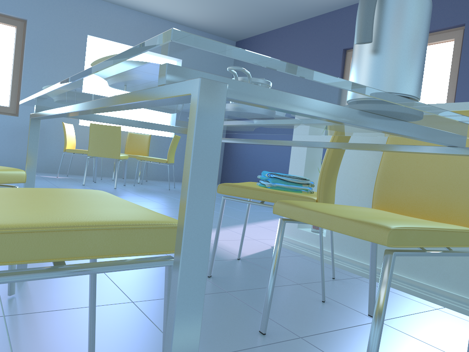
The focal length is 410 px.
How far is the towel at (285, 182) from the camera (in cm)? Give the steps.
Edge pixels: (258, 178), (314, 185)
Real span ~ 23.4 cm
Apparent span = sqrt((314 - 258)**2 + (185 - 178)**2) = 56 px
Distance from the camera = focal length * real span / apparent span = 410 * 23.4 / 56 = 171.3 cm
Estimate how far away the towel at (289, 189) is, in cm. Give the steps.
Edge pixels: (257, 183), (314, 192)
Real span ~ 24.1 cm
Apparent span = sqrt((314 - 257)**2 + (192 - 183)**2) = 58 px
Distance from the camera = focal length * real span / apparent span = 410 * 24.1 / 58 = 170.4 cm
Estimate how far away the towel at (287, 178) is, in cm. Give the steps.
Edge pixels: (261, 173), (313, 182)
Real span ~ 22.2 cm
Apparent span = sqrt((313 - 261)**2 + (182 - 173)**2) = 53 px
Distance from the camera = focal length * real span / apparent span = 410 * 22.2 / 53 = 171.7 cm
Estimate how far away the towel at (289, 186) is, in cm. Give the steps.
Edge pixels: (259, 182), (312, 190)
Real span ~ 22.2 cm
Apparent span = sqrt((312 - 259)**2 + (190 - 182)**2) = 54 px
Distance from the camera = focal length * real span / apparent span = 410 * 22.2 / 54 = 168.6 cm
